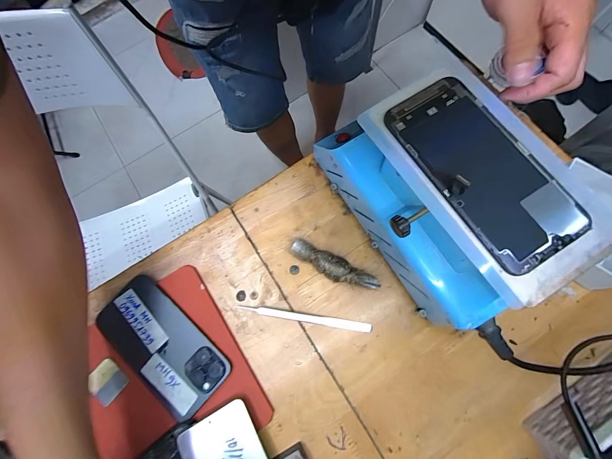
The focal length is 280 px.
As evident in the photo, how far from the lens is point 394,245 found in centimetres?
27.6

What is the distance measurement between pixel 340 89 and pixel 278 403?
0.84 meters

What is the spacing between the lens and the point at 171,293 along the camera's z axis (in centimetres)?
32.5

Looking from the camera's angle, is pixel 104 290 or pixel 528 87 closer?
pixel 528 87

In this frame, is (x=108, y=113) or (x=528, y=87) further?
(x=108, y=113)

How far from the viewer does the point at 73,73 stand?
1.381 feet

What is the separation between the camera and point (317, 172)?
37.1cm

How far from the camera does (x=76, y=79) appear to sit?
42.5 cm

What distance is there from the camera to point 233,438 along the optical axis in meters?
0.27

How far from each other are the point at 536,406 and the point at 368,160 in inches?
11.91

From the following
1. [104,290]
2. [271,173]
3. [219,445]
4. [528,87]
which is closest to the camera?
[528,87]

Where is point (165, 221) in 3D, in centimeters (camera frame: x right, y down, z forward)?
(-34.4, -1.9, 67.9)

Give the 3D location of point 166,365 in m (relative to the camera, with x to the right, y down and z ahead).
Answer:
(-0.152, 0.148, 0.301)

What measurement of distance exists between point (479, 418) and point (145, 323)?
0.37m

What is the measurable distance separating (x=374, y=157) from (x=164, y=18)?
5.130ft

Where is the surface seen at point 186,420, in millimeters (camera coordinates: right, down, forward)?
(-122, 196, 283)

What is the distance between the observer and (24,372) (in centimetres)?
20.5

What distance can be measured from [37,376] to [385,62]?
1.64 meters

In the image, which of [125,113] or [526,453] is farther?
[125,113]

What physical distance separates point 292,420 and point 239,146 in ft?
3.48

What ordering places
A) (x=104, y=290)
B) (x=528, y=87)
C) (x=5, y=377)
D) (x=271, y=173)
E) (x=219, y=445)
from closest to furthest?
(x=5, y=377), (x=528, y=87), (x=219, y=445), (x=104, y=290), (x=271, y=173)

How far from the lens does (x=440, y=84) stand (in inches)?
9.15

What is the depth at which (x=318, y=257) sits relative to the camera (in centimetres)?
32.1
